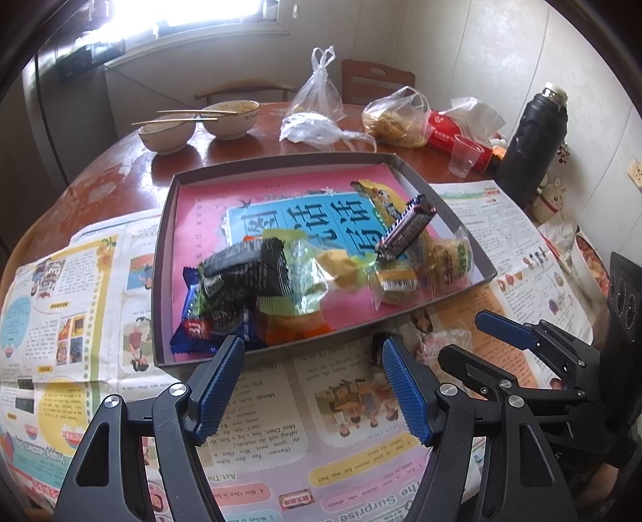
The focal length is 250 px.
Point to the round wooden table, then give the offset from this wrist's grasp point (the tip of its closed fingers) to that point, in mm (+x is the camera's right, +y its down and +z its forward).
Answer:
[120, 181], offset (-337, -196, 174)

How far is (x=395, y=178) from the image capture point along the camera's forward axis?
32.2cm

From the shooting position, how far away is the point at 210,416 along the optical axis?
7.0cm

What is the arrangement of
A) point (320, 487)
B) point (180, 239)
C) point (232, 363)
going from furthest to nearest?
1. point (180, 239)
2. point (320, 487)
3. point (232, 363)

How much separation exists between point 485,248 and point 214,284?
0.334 metres

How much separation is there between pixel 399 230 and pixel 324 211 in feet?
0.317

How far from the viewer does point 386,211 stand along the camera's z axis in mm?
233

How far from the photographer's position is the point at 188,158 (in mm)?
350

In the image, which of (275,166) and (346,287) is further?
(275,166)

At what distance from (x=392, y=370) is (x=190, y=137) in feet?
1.566

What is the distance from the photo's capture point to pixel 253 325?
15.7 cm

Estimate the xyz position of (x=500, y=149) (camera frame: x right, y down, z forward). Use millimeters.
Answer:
(484, -330, 451)

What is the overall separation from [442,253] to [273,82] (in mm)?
1279

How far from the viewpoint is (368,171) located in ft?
1.052

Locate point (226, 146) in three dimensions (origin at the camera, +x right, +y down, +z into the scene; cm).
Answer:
(-15.9, -23.0, 38.0)

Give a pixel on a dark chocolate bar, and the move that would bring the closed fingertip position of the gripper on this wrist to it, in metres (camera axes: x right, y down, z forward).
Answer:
(405, 231), offset (0.075, -0.071, 0.066)

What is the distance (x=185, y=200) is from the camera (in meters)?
0.249

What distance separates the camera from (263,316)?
15.8 centimetres
